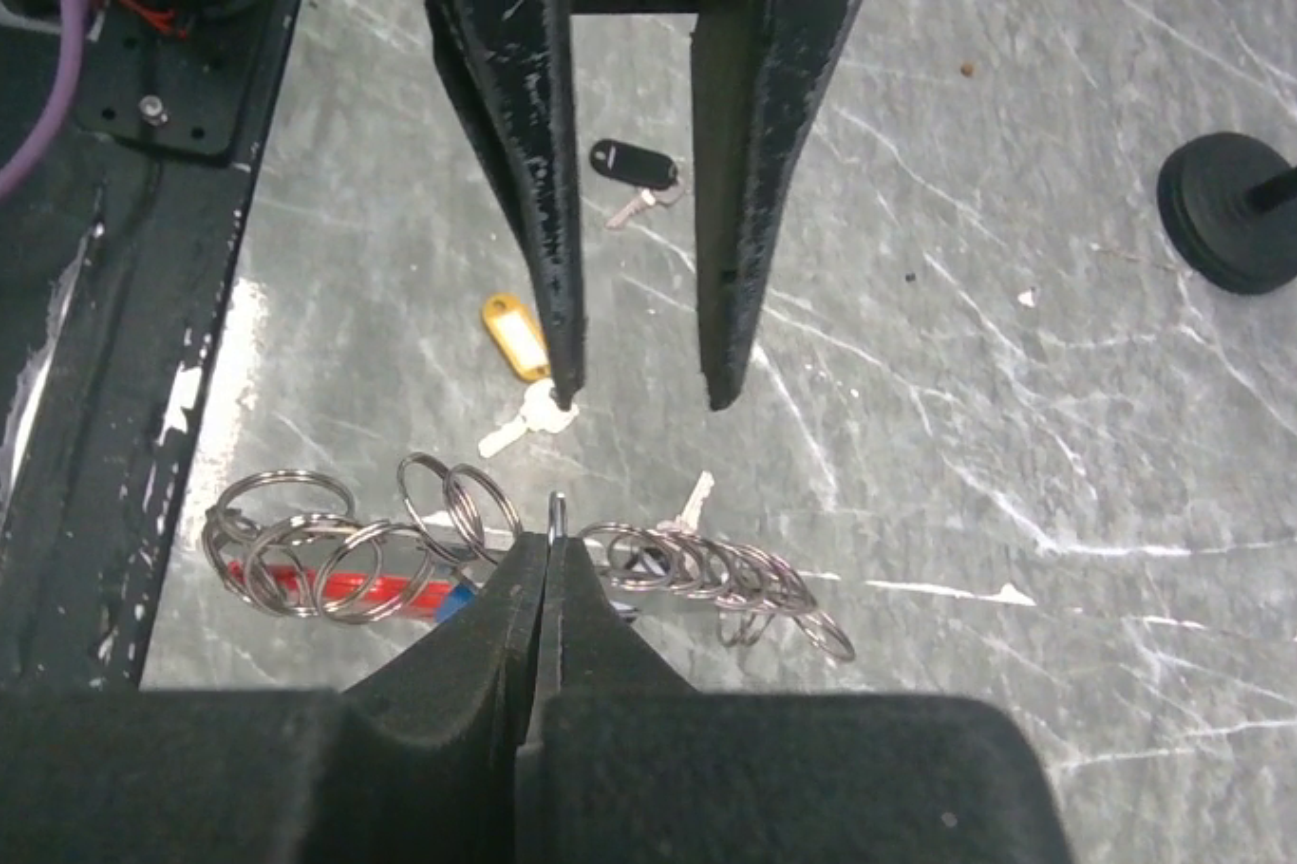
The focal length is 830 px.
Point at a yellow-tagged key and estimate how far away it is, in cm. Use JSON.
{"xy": [513, 327], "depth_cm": 40.8}
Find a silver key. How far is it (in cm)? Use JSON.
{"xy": [652, 198], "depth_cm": 44.6}
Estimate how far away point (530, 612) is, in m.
0.104
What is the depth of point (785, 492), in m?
0.425
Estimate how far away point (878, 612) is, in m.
0.420
